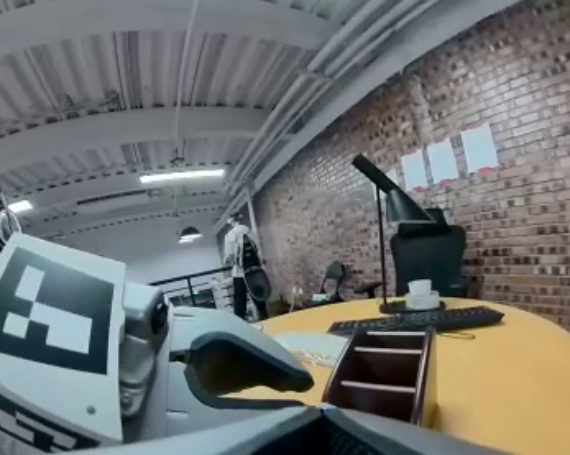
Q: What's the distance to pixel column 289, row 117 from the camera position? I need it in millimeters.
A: 2949mm
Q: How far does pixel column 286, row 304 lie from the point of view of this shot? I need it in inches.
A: 173.1in
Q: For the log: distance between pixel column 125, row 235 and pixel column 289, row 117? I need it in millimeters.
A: 4104mm
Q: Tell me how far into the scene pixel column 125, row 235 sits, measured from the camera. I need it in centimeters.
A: 489.8cm
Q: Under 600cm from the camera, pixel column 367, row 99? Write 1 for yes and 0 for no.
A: 1
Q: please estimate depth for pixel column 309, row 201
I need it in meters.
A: 3.410m
